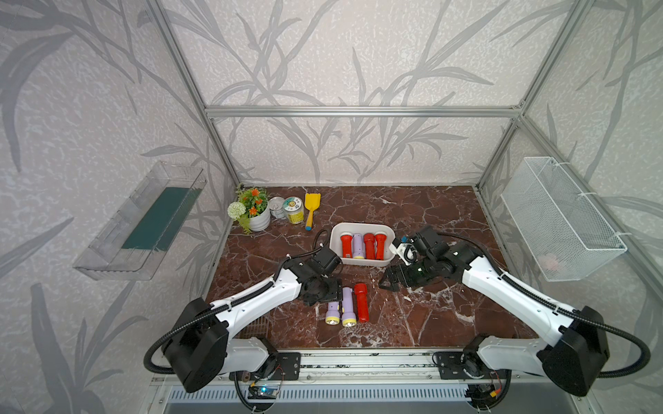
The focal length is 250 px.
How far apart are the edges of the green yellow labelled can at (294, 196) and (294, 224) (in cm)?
11.5
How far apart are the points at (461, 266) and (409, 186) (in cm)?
73.8
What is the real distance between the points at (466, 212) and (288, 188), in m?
0.832
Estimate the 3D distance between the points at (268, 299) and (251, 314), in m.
0.039
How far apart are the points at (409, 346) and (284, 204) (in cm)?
69.1
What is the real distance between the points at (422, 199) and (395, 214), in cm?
16.4
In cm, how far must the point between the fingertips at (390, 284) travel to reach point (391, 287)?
8.9
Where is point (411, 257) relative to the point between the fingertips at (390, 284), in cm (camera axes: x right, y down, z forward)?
4.8, -9.1, -5.8
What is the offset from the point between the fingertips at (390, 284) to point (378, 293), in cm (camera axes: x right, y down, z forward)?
-2.3, 7.3, 13.0
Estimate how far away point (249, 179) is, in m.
1.248
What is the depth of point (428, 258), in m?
0.654
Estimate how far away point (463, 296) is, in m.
0.893
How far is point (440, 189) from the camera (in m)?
1.224
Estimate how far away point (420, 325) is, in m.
0.834
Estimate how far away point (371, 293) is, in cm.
89.9
